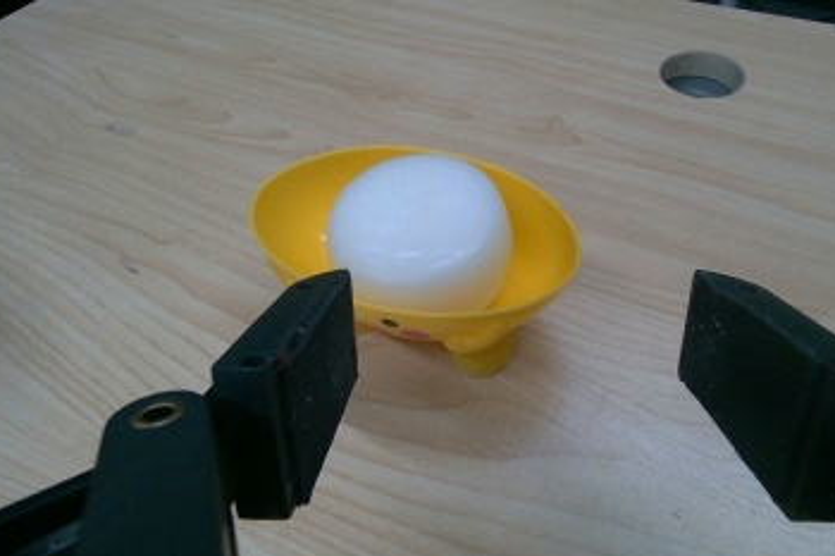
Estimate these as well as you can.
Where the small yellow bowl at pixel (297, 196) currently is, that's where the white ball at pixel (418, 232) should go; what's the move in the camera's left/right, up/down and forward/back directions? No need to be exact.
0.05 m left, 0.02 m up and 0.04 m forward
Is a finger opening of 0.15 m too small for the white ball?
no
